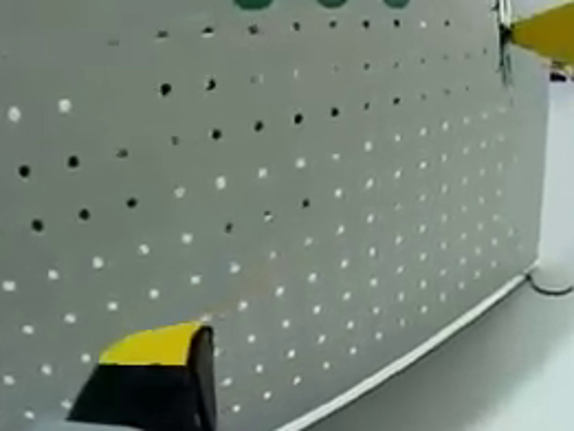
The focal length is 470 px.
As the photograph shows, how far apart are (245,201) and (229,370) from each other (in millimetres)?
112

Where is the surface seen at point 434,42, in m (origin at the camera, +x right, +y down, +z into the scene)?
(0.101, -0.121, 0.298)

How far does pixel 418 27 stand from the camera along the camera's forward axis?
28.8 cm

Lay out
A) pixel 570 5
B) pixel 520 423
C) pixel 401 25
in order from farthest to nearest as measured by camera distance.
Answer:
pixel 520 423, pixel 401 25, pixel 570 5

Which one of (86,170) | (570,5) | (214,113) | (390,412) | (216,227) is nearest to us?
(570,5)

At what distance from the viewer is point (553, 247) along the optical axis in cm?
52.3

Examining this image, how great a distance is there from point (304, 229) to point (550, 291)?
0.312 m

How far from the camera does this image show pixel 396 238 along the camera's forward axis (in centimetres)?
34.1

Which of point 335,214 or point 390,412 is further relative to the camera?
point 390,412

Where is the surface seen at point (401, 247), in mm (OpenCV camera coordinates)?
(84, 25, 343)

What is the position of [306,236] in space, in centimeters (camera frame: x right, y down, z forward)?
(1.2, 1.3, 29.3)

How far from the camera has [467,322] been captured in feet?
1.399

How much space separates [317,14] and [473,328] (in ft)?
1.067

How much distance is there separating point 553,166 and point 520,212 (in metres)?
0.461

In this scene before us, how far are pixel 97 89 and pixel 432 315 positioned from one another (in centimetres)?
32.0

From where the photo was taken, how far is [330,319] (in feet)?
1.068

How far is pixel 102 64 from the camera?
199 millimetres

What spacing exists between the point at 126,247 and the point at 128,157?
0.150ft

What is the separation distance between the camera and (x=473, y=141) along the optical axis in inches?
13.95

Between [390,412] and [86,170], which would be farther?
[390,412]

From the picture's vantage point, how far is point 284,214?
27.9 centimetres

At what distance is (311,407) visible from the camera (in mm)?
343
